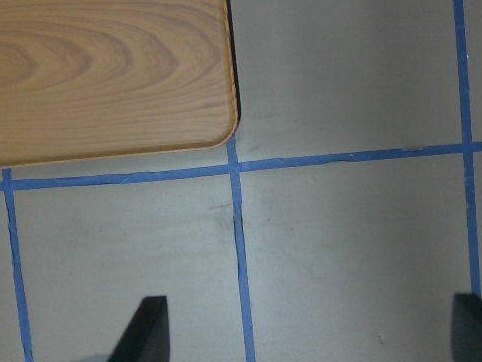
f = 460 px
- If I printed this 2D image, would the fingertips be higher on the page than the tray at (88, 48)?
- no
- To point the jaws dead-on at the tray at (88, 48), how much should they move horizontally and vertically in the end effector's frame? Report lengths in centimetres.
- left 20.3 centimetres; up 11.6 centimetres
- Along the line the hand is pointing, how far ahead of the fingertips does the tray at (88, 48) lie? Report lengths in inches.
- around 13.3 inches
